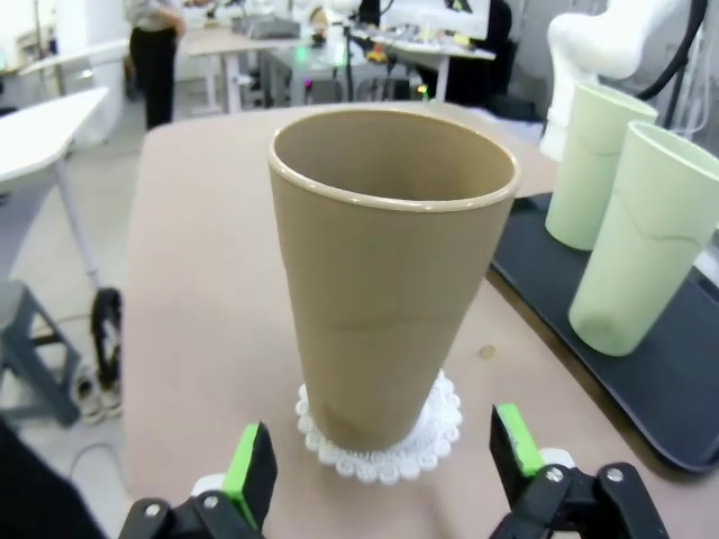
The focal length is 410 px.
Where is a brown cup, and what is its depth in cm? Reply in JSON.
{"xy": [388, 271], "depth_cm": 11.3}
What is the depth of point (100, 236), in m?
1.838
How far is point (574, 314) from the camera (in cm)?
28.9
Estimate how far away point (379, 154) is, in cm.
16.6
